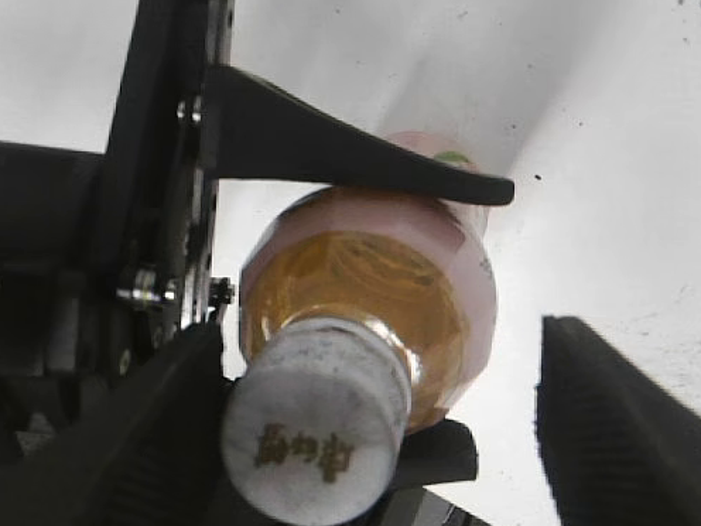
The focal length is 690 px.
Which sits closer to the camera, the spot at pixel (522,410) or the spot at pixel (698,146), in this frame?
spot at pixel (698,146)
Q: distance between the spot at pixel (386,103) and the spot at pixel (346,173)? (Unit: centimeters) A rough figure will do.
17
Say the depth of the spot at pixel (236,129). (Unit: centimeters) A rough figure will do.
14
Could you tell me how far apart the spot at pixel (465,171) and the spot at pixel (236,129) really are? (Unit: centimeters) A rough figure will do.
5
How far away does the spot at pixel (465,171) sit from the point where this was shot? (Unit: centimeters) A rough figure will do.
15
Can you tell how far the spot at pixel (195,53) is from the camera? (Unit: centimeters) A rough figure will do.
15
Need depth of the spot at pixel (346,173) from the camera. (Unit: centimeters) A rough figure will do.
14
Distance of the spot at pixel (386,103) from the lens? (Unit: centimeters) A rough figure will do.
31
